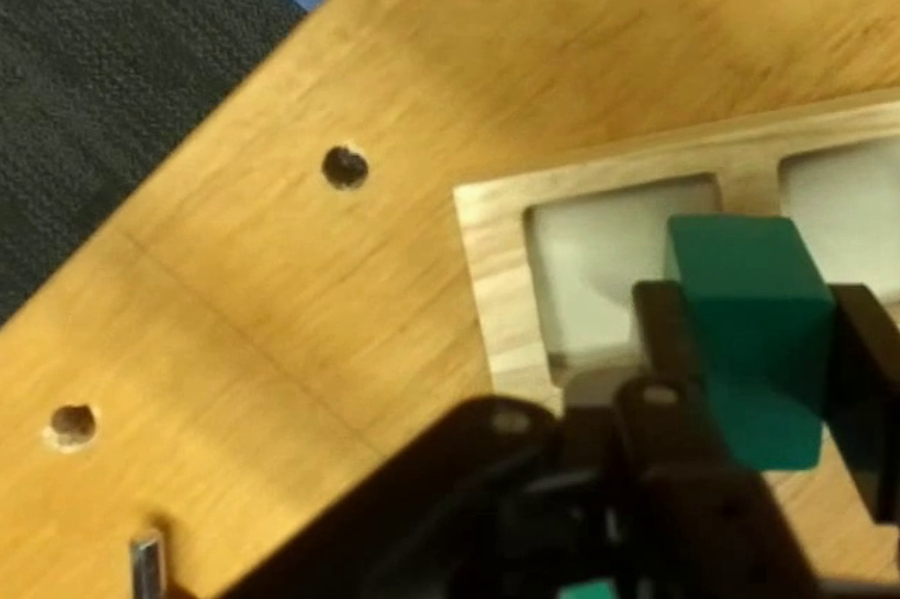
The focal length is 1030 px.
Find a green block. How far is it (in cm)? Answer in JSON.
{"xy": [737, 256], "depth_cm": 17.7}
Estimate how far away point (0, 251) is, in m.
1.095
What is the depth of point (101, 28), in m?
1.045
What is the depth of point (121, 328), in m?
0.212
